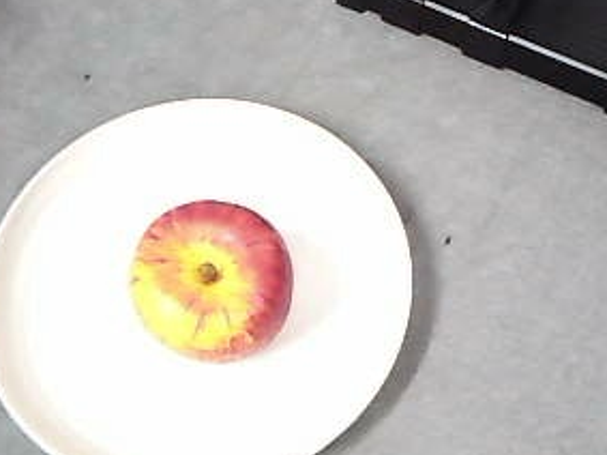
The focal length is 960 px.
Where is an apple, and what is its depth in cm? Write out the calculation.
Location: (211, 262)
Endpoints: (134, 265), (290, 296)
Span in pixels = √((290 − 134)² + (296 − 265)²) = 159 px
True span ≈ 6.6 cm
Distance = focal length × true span ÷ span in pixels = 960 × 6.6 ÷ 159 = 39.8 cm
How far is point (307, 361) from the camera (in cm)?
45.9
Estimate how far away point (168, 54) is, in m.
0.527
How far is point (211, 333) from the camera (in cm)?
41.0
